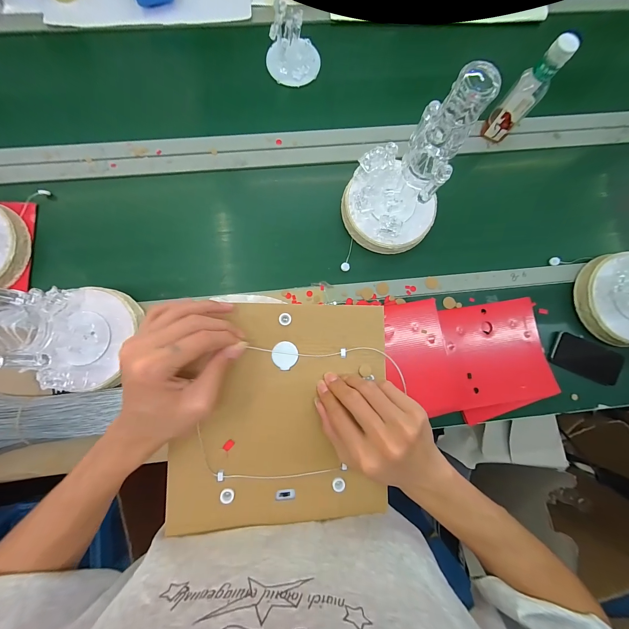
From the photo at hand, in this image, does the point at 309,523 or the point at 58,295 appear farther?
the point at 58,295

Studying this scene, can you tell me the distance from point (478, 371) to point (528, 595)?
1.381ft

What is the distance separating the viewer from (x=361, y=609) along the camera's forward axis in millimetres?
190

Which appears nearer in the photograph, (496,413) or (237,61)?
(496,413)

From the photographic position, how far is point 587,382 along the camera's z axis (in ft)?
2.093

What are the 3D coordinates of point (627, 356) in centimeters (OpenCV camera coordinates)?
(75.1, 10.1, 67.3)

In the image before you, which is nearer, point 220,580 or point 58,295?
point 220,580

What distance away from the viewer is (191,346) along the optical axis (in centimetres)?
21.3

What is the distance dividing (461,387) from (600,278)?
403 mm

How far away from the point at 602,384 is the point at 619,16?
1.330 meters

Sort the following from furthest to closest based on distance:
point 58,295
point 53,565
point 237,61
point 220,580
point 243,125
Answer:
point 243,125
point 237,61
point 58,295
point 53,565
point 220,580

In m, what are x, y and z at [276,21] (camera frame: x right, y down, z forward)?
(-0.083, -0.639, 0.611)

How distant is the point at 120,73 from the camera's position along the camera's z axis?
37.21 inches

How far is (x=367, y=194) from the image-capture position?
0.577m

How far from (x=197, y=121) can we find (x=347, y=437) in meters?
1.430

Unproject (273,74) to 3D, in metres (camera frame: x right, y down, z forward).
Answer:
(-0.100, -0.586, 0.684)

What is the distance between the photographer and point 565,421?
94.8cm

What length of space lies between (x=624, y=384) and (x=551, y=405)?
181 millimetres

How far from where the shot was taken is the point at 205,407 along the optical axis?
0.221 m

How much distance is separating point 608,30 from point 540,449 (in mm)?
1469

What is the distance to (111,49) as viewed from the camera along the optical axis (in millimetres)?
877

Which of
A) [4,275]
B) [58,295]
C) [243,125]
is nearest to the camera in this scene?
[58,295]

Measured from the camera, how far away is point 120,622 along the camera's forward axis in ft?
0.566
